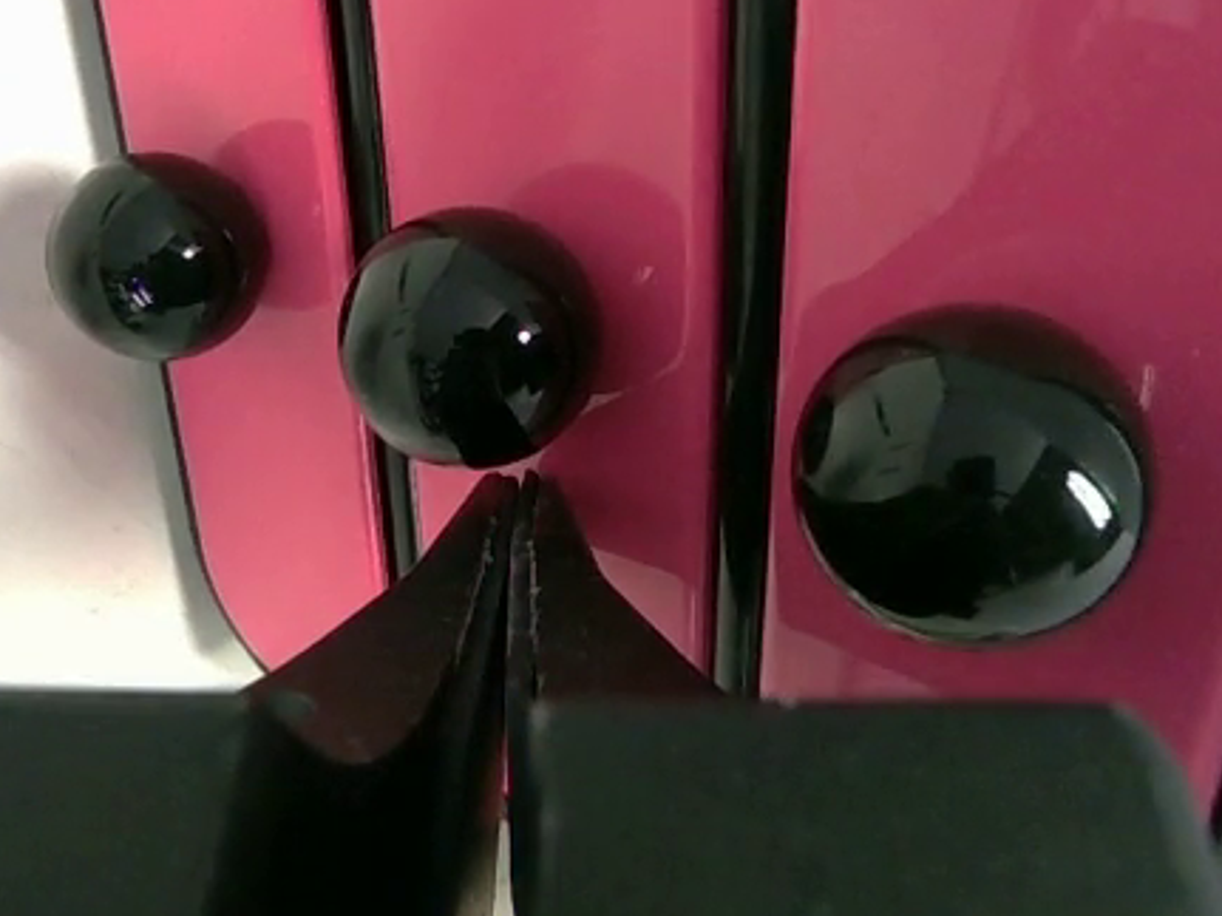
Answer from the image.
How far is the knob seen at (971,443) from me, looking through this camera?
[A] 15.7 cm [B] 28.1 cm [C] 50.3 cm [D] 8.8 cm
D
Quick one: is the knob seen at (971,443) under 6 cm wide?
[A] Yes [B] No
A
